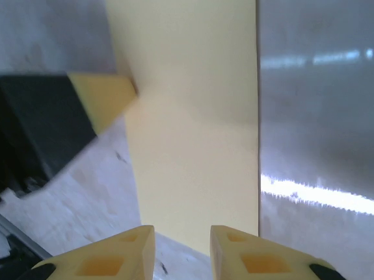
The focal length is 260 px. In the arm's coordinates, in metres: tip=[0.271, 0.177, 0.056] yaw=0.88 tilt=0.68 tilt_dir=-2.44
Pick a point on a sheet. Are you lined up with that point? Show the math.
Sheet: at (192, 112)
Going straight down, the gripper lands at: (246, 181)
Error right in the picture ≈ -0.035 m
Error up in the picture ≈ 0.032 m
Picture right, in the arm's axes = (cos(yaw), sin(yaw)) = (cos(0.88), sin(0.88)) = (0.637, 0.771)
Picture up, in the arm's axes = (-sin(yaw), cos(yaw)) = (-0.771, 0.637)
Move = error right × picture right + error up × picture up = -0.035 × (0.637, 0.771) + 0.032 × (-0.771, 0.637) = (-0.047, -0.007) m
Goal = tip + move = (0.271, 0.177) + (-0.047, -0.007) = (0.224, 0.170) m
Distance to move = √((-0.047)² + (-0.007)²) = 0.048 m
Lined up (within 0.02 m)? 0.048 ≥ 0.02, so no
